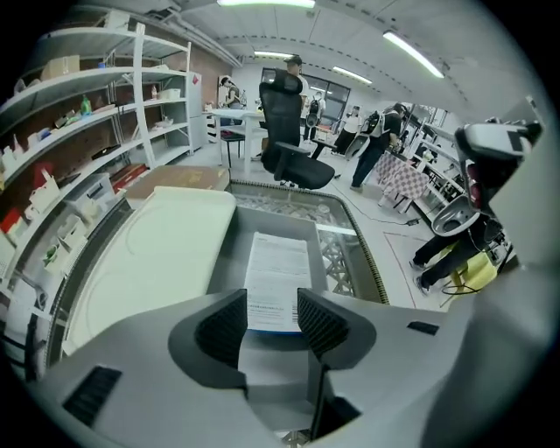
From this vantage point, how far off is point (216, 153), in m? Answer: It's about 2.204 meters away.
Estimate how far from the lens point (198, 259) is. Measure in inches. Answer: About 4.8 inches.
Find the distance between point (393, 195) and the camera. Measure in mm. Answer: The camera is 2185 millimeters from point (393, 195).
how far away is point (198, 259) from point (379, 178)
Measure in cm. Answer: Straight line: 365.5 centimeters.
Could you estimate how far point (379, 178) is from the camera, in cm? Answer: 254.8 centimeters, roughly.
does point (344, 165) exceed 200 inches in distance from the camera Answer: No.
